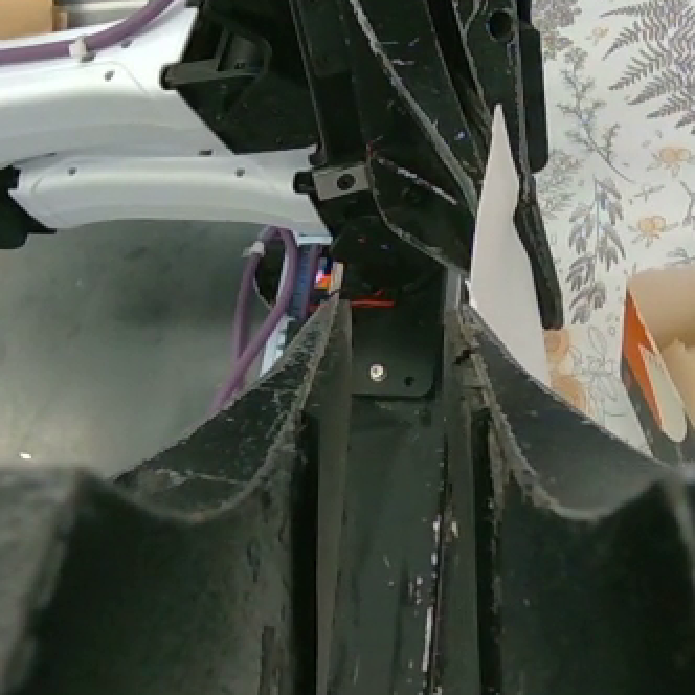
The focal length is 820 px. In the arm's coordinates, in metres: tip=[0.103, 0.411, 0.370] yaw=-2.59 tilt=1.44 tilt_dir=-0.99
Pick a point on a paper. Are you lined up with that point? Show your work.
Paper: pixel (501, 264)
Where the gripper would land if lowered straight down: (513, 595)
Gap right in the image: about 0.019 m
Gap up in the image: about 0.031 m
Image right, in the arm's axes = (cos(yaw), sin(yaw)) = (cos(-2.59), sin(-2.59)) = (-0.852, -0.524)
Image up, in the arm's axes = (-sin(yaw), cos(yaw)) = (0.524, -0.852)
Move = gap right * image right + gap up * image up = 0.019 * (-0.852, -0.524) + 0.031 * (0.524, -0.852) = (0.000, -0.036) m
Target = tip + move = (0.103, 0.411) + (0.000, -0.036) = (0.103, 0.375) m
Distance to move = sqrt(0.000^2 + (-0.036)^2) = 0.036 m
Lined up (within 0.02 m)? 0.036 >= 0.02, so no
